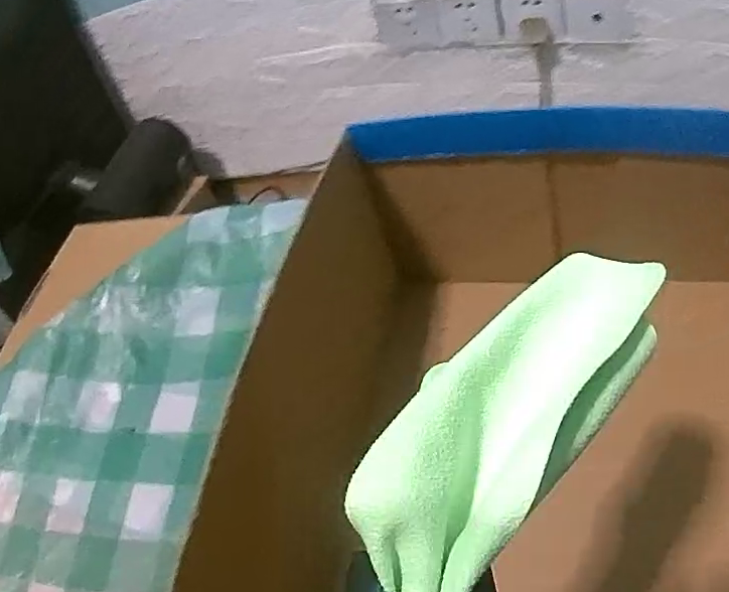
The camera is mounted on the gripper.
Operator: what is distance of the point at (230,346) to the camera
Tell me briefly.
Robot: About 380 millimeters.
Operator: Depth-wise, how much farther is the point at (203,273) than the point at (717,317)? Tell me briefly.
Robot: About 124 millimeters.
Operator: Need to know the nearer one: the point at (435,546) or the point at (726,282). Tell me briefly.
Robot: Looks like the point at (435,546).
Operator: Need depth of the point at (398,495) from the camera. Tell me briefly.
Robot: 106 millimeters.
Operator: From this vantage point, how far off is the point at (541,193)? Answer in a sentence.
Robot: I'd say 297 millimeters.
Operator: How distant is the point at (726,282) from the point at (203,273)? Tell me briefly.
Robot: Just about 327 millimeters.
